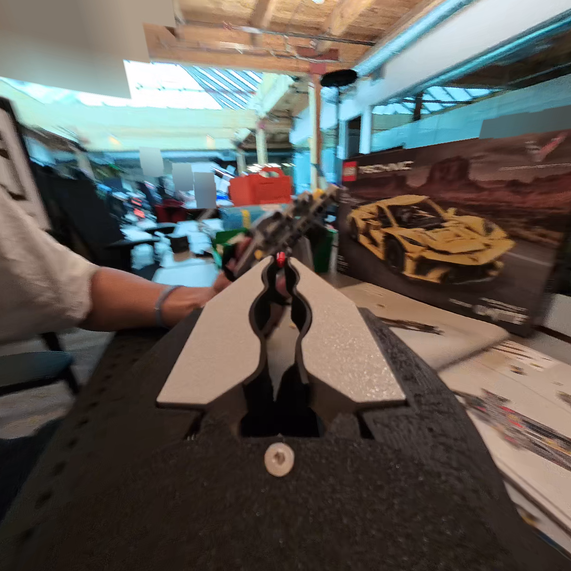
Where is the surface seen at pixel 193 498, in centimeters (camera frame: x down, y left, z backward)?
(3.8, 1.6, -4.4)

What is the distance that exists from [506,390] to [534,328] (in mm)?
167

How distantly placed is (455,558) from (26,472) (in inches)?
16.53

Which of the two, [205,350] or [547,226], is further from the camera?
[547,226]

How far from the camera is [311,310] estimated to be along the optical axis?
0.095 metres

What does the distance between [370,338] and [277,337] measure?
0.309m

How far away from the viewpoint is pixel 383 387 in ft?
0.221

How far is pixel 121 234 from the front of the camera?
4.869ft

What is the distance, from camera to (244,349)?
0.078m

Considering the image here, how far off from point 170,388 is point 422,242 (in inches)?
18.65

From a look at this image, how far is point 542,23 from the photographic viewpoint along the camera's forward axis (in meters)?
2.728

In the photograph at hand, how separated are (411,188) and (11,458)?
670 mm

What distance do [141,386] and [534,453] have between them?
294 mm

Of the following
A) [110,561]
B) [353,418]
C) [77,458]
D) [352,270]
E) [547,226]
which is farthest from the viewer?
[352,270]

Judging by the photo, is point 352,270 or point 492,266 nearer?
point 492,266

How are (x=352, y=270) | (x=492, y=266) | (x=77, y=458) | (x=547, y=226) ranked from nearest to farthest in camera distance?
1. (x=77, y=458)
2. (x=547, y=226)
3. (x=492, y=266)
4. (x=352, y=270)

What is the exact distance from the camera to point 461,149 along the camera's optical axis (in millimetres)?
368

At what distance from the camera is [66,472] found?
0.609ft

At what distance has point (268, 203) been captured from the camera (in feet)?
4.865

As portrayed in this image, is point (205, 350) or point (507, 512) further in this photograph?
point (205, 350)

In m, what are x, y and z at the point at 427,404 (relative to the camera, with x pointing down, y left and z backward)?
(0.030, -0.036, -0.063)

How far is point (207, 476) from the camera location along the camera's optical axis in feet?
0.155

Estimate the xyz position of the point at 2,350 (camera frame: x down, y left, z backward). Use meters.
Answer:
(0.398, 1.739, -1.540)
